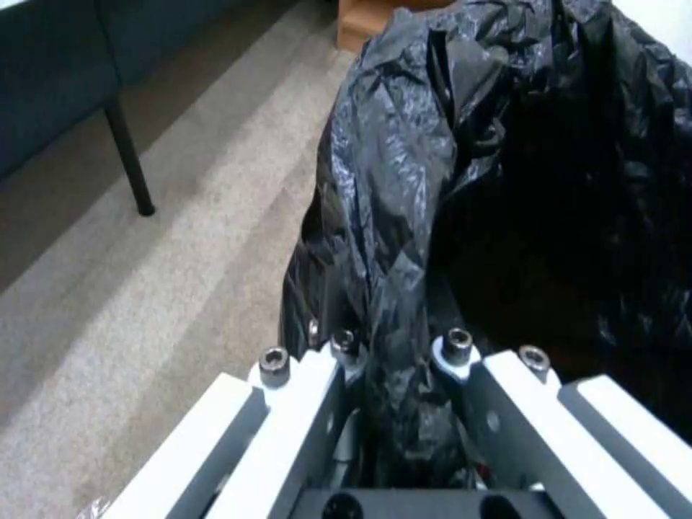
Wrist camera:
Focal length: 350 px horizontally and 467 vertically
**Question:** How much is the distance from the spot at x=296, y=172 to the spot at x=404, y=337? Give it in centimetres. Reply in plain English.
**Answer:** Close to 68.5 cm.

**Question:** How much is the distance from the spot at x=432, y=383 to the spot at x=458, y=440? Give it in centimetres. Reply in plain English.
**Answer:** Close to 1.2 cm.

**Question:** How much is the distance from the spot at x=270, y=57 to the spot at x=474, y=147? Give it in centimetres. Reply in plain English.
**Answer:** Close to 98.3 cm.

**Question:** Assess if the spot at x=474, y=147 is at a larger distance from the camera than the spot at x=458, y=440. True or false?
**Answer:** true

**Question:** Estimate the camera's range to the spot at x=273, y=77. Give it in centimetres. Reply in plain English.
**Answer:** I'd estimate 94.9 cm.

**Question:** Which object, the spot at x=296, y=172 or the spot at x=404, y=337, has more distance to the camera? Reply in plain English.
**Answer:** The spot at x=296, y=172 is further away.

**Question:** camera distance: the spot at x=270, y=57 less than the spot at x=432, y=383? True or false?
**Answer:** false

